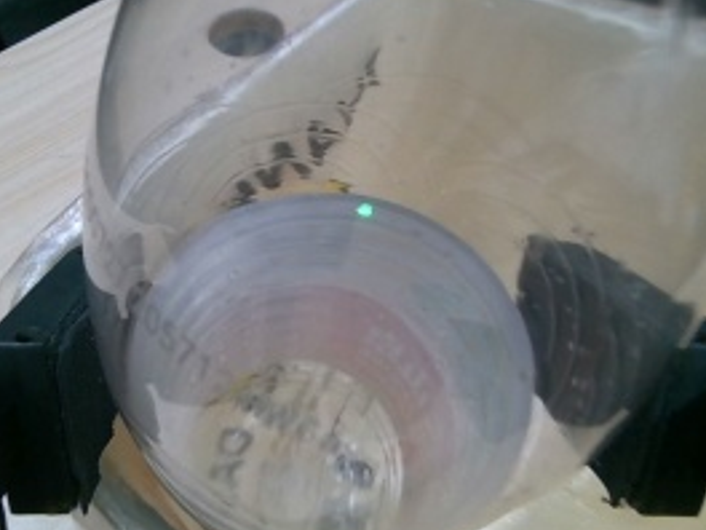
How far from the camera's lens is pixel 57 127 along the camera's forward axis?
294 mm

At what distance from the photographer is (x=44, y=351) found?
64 millimetres

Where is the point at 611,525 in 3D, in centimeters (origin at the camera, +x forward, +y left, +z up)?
(21.4, -8.8, -8.9)

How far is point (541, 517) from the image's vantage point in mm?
213

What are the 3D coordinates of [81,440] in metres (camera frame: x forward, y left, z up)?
(0.071, 0.035, -0.022)

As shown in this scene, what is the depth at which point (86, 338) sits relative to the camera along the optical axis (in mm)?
73

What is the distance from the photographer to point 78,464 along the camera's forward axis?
7.0 centimetres

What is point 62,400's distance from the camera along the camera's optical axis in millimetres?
66

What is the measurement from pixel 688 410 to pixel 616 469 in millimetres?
13

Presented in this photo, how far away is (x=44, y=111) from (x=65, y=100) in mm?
13

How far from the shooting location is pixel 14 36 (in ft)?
3.866

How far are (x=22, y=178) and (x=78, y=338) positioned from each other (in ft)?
0.815

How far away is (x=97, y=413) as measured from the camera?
76 mm

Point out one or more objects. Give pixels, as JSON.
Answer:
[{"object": "see-through bottle", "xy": [413, 124]}]

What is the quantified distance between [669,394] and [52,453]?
7.5 cm
